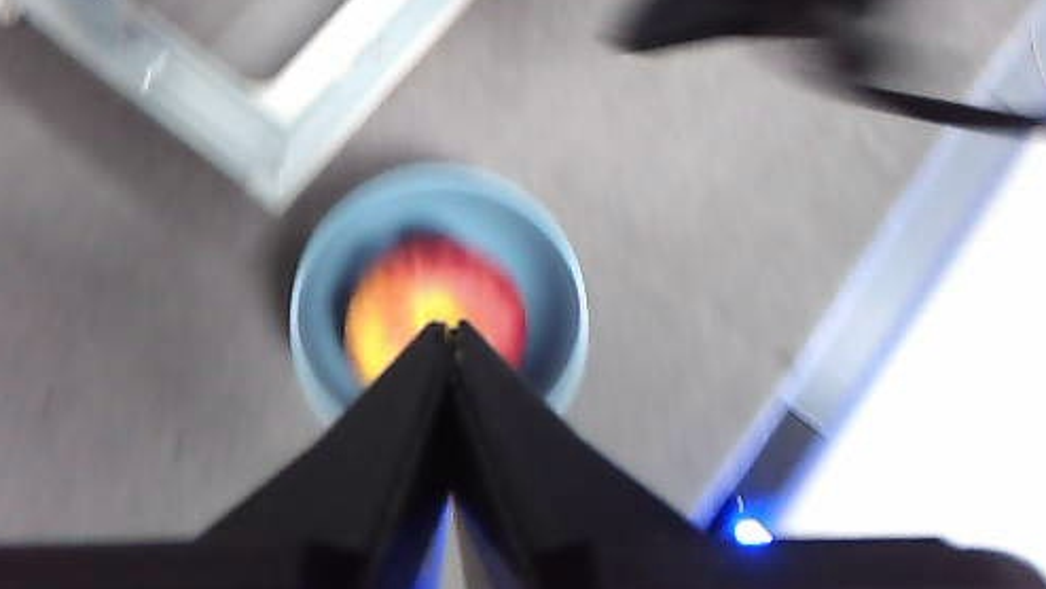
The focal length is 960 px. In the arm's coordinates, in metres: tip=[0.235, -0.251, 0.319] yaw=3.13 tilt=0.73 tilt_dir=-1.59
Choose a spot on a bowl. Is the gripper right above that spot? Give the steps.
Bowl: pixel (320, 287)
Going straight down, the gripper lands at: (441, 479)
Error right in the image ~ -0.051 m
Error up in the image ~ 0.074 m
Image right, in the arm's axes = (cos(yaw), sin(yaw)) = (cos(3.13), sin(3.13)) = (-1.000, 0.012)
Image up, in the arm's axes = (-sin(yaw), cos(yaw)) = (-0.012, -1.000)
Move = error right * image right + error up * image up = -0.051 * (-1.000, 0.012) + 0.074 * (-0.012, -1.000) = (0.050, -0.075) m
New position = tip + move = (0.235, -0.251) + (0.050, -0.075) = (0.285, -0.326) m
Distance to move = sqrt(0.050**2 + (-0.075)**2) = 0.090 m
Lined up (within 0.02 m)? 0.090 >= 0.02, so no
